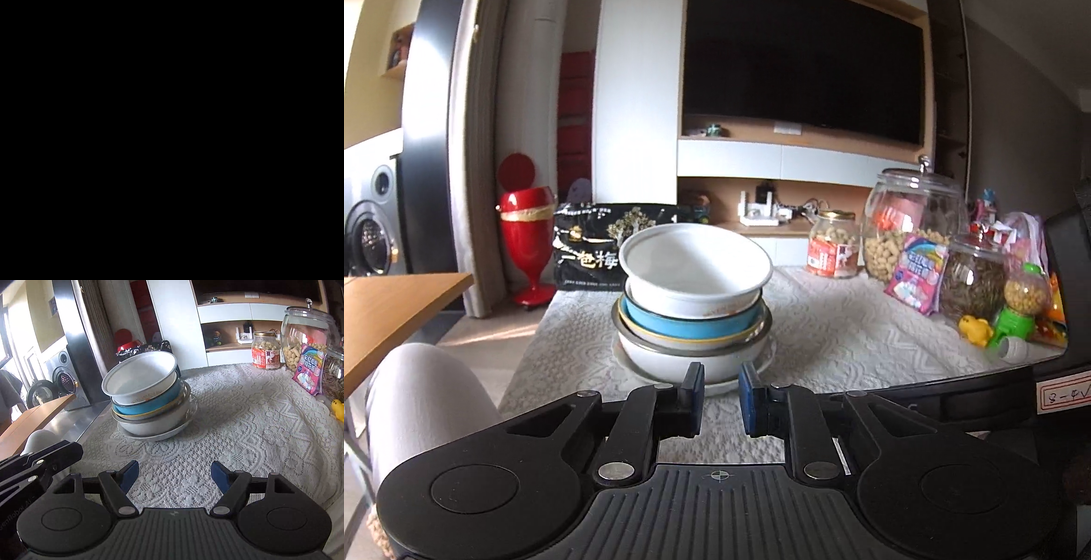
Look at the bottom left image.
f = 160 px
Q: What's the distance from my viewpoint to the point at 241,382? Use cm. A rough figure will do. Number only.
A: 47
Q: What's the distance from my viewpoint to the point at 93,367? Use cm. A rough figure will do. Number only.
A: 148
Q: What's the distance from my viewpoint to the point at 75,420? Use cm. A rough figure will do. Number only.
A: 163
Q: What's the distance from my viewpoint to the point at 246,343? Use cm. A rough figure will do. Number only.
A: 163
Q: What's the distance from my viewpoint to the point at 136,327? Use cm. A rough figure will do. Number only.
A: 148
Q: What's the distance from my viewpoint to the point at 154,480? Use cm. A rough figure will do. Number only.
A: 25
